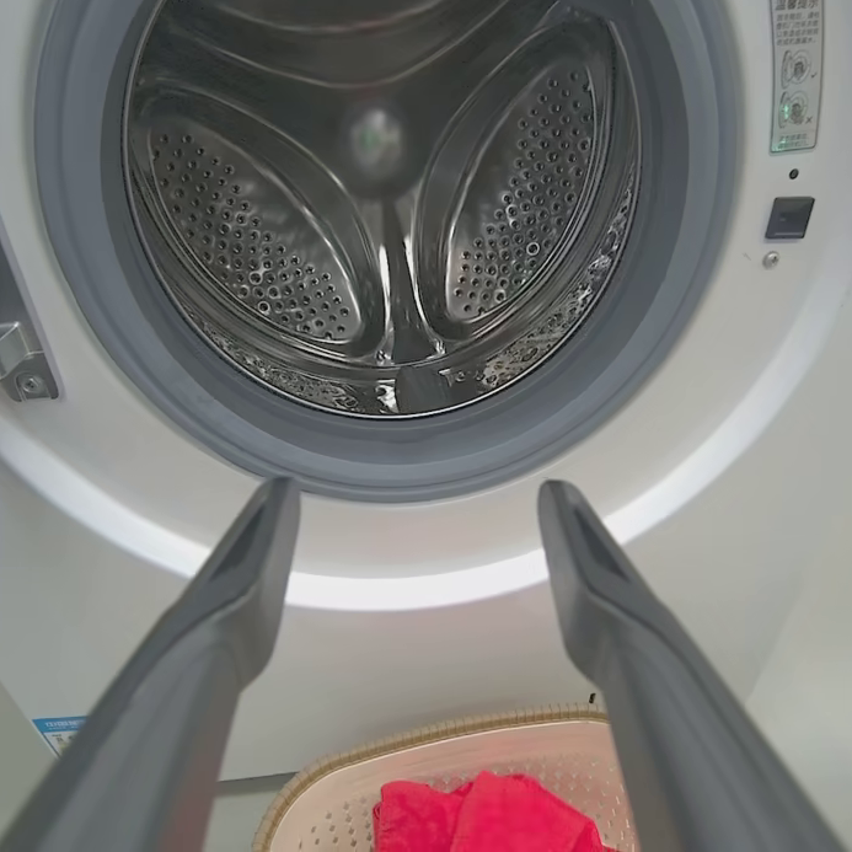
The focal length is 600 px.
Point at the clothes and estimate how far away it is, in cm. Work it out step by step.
Location: (486, 815)
Opposite edges: (371, 811), (580, 811)
Size in pixels = 580 - 371 = 209 px
Actual size ~ 13.0 cm
Depth = focal length * actual size / size in pixels = 600 * 13.0 / 209 = 37.3 cm
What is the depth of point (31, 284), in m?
0.277
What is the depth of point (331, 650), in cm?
40.3
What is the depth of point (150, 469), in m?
0.337
